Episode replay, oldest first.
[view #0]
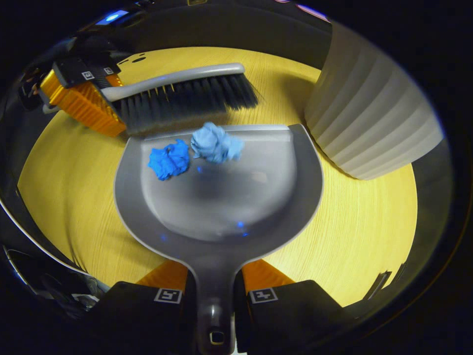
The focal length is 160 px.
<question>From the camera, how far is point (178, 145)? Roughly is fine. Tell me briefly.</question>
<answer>About 164 mm.</answer>
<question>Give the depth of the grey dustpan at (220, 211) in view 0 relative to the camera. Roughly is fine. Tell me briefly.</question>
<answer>Roughly 154 mm from the viewpoint.</answer>
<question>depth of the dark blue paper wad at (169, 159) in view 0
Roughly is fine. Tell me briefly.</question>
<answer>Depth: 162 mm.</answer>
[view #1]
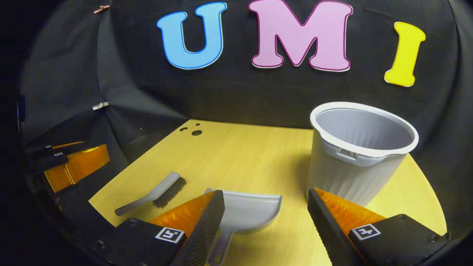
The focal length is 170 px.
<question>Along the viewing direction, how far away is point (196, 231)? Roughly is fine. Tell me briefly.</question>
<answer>About 87 mm.</answer>
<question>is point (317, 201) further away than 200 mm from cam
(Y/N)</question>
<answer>N</answer>
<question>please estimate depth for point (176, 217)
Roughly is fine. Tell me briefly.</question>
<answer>Roughly 102 mm.</answer>
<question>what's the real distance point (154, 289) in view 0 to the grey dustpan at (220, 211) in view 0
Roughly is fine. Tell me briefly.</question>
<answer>106 mm or so.</answer>
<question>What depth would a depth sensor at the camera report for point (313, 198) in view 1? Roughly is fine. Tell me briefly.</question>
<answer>Point (313, 198) in view 1 sits about 123 mm away.</answer>
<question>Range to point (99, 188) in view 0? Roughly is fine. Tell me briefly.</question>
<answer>Its depth is about 162 mm.</answer>
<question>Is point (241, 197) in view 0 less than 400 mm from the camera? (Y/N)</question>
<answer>Y</answer>
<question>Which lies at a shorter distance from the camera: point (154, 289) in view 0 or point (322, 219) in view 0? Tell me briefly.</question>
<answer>Point (154, 289) in view 0.</answer>
